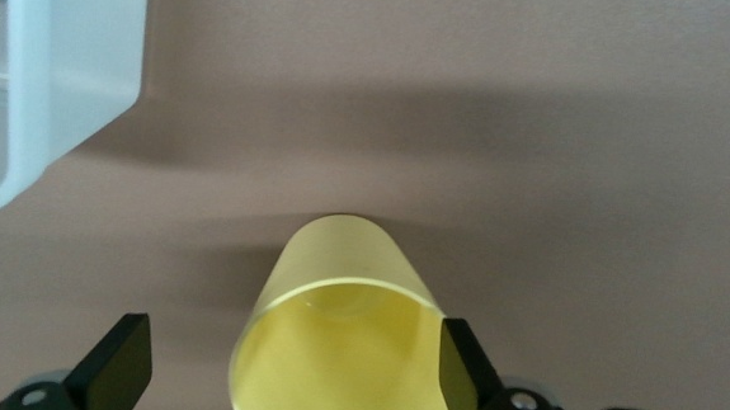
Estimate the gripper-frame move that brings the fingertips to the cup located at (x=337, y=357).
right 14 mm, down 27 mm, forward 45 mm
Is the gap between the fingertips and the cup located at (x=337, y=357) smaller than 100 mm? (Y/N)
Y
